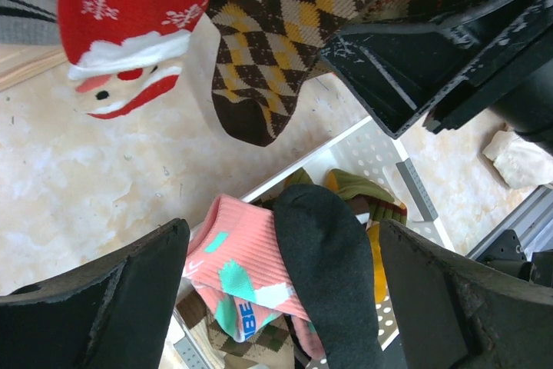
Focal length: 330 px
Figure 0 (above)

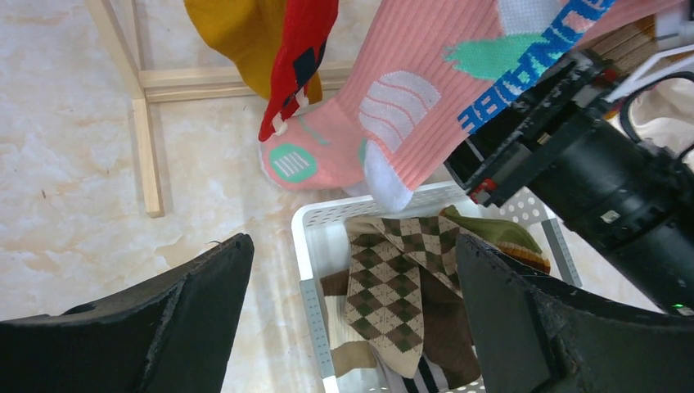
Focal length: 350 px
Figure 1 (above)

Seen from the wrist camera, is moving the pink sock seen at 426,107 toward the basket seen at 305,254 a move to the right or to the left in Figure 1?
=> left
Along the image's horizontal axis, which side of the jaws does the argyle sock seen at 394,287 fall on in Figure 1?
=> right
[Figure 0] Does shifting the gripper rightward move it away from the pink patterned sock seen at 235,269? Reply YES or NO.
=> YES
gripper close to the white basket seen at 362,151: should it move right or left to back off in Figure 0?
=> left
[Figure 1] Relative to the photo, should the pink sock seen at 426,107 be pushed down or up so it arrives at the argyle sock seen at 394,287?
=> down
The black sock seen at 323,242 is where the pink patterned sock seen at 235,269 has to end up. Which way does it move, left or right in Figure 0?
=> right
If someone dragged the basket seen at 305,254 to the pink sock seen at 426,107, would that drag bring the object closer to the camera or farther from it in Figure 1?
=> closer
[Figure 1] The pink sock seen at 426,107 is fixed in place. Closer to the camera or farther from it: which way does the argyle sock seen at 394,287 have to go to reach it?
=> closer
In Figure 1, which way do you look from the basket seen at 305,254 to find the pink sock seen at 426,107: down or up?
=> up
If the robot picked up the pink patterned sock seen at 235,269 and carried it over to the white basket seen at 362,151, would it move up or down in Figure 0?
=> up
